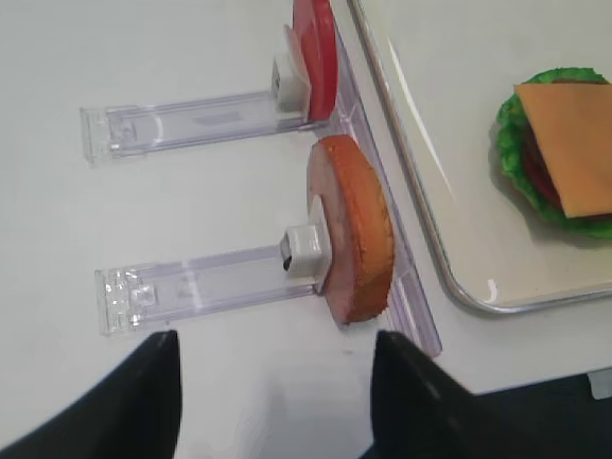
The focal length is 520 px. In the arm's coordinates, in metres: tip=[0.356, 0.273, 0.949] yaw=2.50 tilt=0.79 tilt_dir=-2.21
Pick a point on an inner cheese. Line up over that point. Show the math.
Inner cheese: at (567, 113)
Where the gripper would land: (272, 416)
Gap right in the picture ≈ 0.171 m
Gap up in the picture ≈ 0.162 m
Picture right, in the arm's axes = (cos(yaw), sin(yaw)) = (cos(2.50), sin(2.50)) = (-0.801, 0.598)
Picture up, in the arm's axes = (-sin(yaw), cos(yaw)) = (-0.598, -0.801)
Move = gap right × picture right + gap up × picture up = 0.171 × (-0.801, 0.598) + 0.162 × (-0.598, -0.801) = (-0.234, -0.028) m
Target = tip + move = (0.356, 0.273) + (-0.234, -0.028) = (0.122, 0.245) m
Length of the move = √((-0.234)² + (-0.028)²) = 0.236 m
Lined up already (within 0.02 m)? 0.236 ≥ 0.02, so no
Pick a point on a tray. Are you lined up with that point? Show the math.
Tray: at (450, 58)
Where the gripper would land: (272, 416)
Gap right in the picture ≈ 0.131 m
Gap up in the picture ≈ 0.246 m
Picture right, in the arm's axes = (cos(yaw), sin(yaw)) = (cos(2.50), sin(2.50)) = (-0.801, 0.598)
Picture up, in the arm's axes = (-sin(yaw), cos(yaw)) = (-0.598, -0.801)
Move = gap right × picture right + gap up × picture up = 0.131 × (-0.801, 0.598) + 0.246 × (-0.598, -0.801) = (-0.252, -0.119) m
Target = tip + move = (0.356, 0.273) + (-0.252, -0.119) = (0.104, 0.154) m
Length of the move = √((-0.252)² + (-0.119)²) = 0.279 m
Lined up (within 0.02 m)? 0.279 ≥ 0.02, so no
